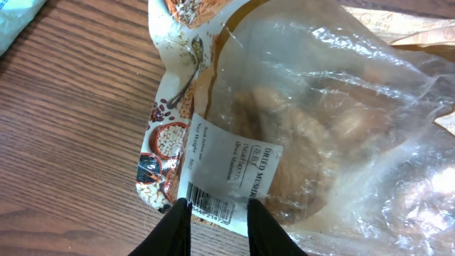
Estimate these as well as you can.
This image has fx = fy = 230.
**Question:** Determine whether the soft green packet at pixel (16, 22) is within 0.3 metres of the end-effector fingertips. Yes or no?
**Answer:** Yes

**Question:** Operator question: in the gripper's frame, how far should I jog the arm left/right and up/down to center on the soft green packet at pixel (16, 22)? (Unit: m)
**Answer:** 0.103 metres left, then 0.071 metres up

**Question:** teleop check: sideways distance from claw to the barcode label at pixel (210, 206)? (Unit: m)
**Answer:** 0.006 metres left

